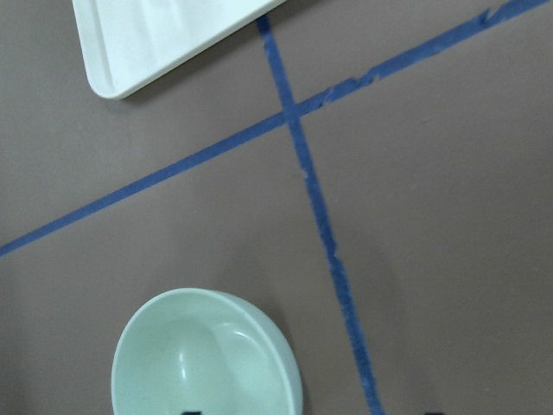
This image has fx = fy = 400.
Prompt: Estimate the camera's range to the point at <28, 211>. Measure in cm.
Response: 40.3 centimeters or so.

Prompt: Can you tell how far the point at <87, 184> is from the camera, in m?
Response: Approximately 0.368 meters.

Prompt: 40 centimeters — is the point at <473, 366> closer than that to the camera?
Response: Yes.

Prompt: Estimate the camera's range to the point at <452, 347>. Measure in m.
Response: Roughly 0.234 meters from the viewpoint.

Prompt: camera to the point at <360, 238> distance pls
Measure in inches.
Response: Estimated at 10.2 inches.

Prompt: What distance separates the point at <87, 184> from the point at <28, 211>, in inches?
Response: Roughly 3.5 inches in a straight line.

